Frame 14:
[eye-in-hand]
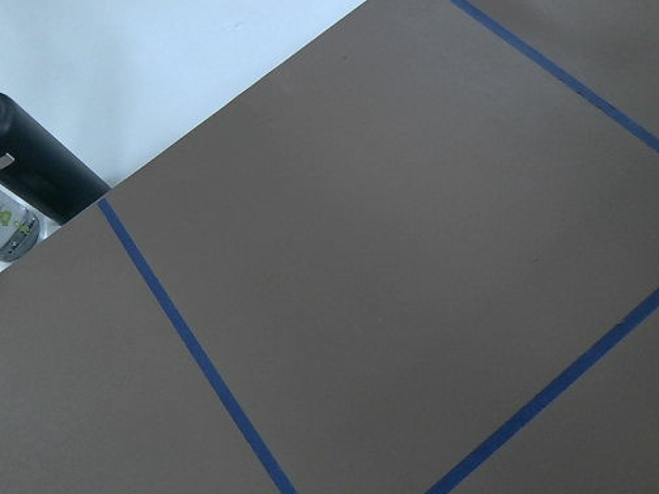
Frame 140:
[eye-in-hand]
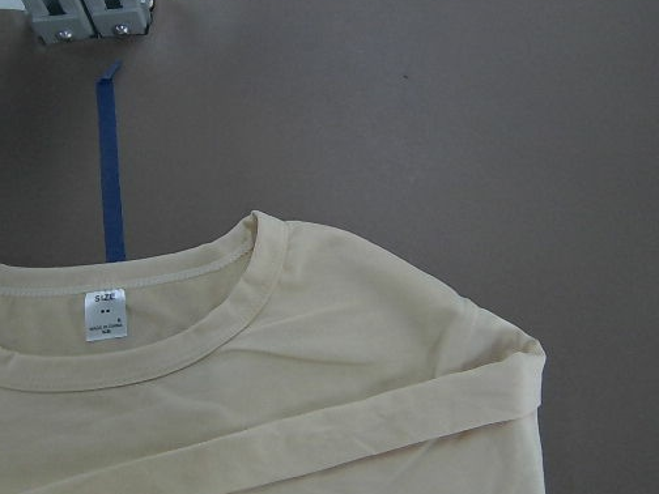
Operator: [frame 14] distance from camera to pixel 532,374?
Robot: Pixel 532,374 sits about 0.442 m away.
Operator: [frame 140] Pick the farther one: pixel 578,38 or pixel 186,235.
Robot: Looks like pixel 578,38.
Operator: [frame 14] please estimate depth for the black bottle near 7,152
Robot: The camera is 0.563 m from the black bottle near 7,152.
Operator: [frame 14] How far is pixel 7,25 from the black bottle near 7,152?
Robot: Around 0.464 m, point to point.
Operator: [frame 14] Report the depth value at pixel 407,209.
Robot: About 0.520 m from the camera.
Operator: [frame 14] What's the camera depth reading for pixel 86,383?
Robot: Close to 0.522 m.
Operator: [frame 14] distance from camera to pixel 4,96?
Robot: It's 0.574 m away.
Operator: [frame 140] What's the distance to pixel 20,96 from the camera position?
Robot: About 0.363 m.
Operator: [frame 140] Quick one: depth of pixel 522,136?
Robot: Estimated at 0.377 m.
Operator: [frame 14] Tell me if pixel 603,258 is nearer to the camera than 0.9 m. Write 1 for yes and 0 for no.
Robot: 1
